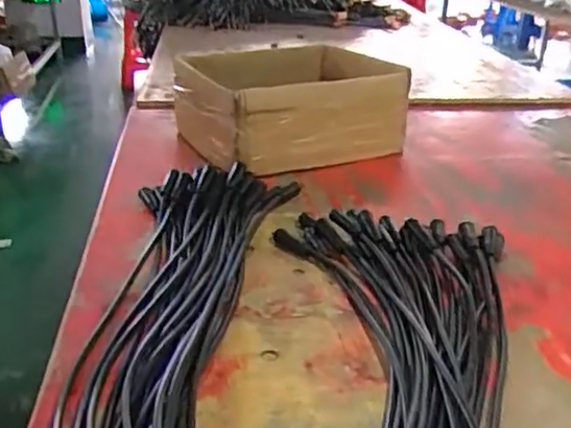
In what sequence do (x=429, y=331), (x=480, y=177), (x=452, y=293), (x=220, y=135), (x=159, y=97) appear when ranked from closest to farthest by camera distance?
(x=429, y=331) → (x=452, y=293) → (x=220, y=135) → (x=480, y=177) → (x=159, y=97)

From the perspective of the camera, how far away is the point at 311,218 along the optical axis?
3.430 ft

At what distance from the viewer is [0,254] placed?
2689 mm

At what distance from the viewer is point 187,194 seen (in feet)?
3.614

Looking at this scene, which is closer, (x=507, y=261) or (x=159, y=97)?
(x=507, y=261)

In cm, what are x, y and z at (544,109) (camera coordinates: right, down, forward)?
(72.3, -29.3, 181.1)

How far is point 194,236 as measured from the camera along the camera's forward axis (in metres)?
1.000

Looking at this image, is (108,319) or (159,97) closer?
(108,319)

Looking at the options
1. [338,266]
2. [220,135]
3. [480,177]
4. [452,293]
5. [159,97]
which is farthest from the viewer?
[159,97]

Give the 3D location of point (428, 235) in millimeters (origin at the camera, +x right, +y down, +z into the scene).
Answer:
(221, 33, 1005)

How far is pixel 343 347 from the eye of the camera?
76.9cm

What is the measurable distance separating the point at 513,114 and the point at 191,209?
1.021m

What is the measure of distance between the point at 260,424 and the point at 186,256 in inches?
13.52

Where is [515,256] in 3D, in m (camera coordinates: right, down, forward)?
(0.353, 0.065, 0.997)

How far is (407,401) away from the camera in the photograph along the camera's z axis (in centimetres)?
67.0

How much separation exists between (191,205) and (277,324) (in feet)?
1.146

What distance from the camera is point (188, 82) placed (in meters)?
1.350

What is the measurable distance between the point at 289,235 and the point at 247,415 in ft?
1.277

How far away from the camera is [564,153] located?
4.815ft

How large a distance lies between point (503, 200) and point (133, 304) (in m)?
0.769

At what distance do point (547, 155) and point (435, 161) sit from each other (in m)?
0.269

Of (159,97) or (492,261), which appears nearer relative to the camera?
(492,261)

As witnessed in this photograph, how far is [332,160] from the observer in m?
1.332
